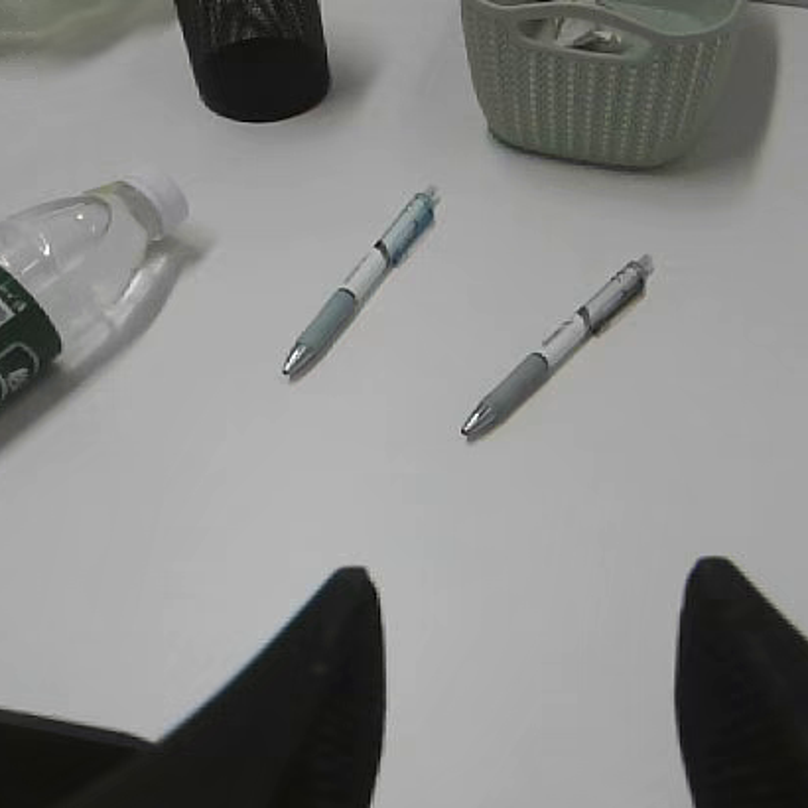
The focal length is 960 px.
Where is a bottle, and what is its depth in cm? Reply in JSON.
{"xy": [22, 300], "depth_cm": 40.6}
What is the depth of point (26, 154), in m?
0.539
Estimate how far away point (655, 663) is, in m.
0.366
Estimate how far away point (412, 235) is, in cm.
50.5
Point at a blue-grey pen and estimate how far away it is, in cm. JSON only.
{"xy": [416, 215], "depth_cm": 50.8}
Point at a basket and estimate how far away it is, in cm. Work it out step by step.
Pixel: (631, 107)
Edges: (473, 83), (722, 83)
Apparent span = 722 - 473 = 249 px
Real span ~ 13.3 cm
Depth = focal length * real span / apparent span = 960 * 13.3 / 249 = 51.3 cm
